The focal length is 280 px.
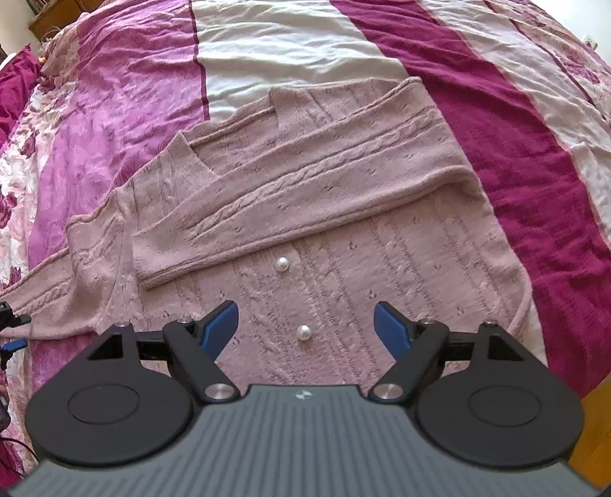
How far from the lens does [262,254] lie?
0.957 feet

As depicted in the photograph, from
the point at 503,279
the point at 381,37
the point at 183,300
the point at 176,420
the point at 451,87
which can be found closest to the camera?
the point at 176,420

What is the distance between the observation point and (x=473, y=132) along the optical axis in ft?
1.006

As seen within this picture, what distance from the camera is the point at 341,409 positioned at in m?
0.051

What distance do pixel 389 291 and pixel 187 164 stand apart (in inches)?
11.56

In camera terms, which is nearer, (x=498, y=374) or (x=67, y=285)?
(x=498, y=374)

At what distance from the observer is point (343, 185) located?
300 millimetres

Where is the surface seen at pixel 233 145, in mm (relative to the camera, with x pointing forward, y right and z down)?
(355, -94, -123)

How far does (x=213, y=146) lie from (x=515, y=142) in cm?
41.1

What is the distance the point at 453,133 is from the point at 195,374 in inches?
13.79

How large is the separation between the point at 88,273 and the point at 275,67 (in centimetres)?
39.9

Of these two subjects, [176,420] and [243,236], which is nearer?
[176,420]

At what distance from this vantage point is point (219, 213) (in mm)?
313

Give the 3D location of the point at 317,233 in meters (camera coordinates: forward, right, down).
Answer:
(0.290, 0.013, -0.006)

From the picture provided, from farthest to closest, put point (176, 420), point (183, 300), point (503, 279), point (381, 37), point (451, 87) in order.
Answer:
1. point (381, 37)
2. point (451, 87)
3. point (183, 300)
4. point (503, 279)
5. point (176, 420)

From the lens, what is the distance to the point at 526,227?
0.853 ft

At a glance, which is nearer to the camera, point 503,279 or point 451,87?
point 503,279

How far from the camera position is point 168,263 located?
0.991 feet

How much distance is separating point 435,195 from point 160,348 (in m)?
0.288

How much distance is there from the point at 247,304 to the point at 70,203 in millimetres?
378

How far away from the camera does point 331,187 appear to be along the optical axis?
0.990 feet

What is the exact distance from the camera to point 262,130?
1.164ft

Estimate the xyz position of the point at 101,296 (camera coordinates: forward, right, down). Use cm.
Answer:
(29.2, -25.9, 7.2)
